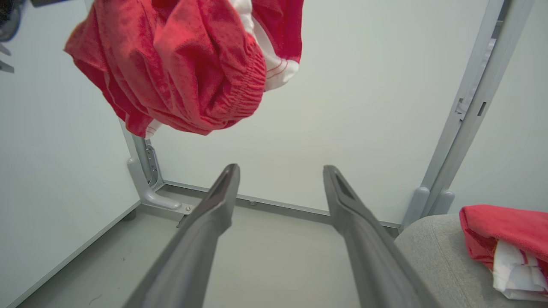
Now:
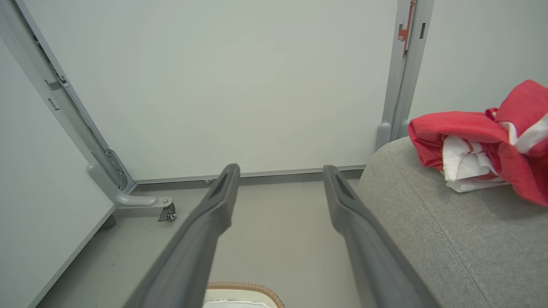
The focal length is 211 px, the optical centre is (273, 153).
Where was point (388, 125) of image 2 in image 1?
[426, 190]
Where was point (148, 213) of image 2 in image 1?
[168, 215]
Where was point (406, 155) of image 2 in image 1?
[452, 238]
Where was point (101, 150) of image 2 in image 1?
[143, 145]
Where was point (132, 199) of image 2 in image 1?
[158, 199]
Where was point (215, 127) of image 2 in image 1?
[253, 151]
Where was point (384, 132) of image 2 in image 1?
[421, 196]
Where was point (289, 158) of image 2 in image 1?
[316, 197]
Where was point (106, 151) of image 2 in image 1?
[147, 147]
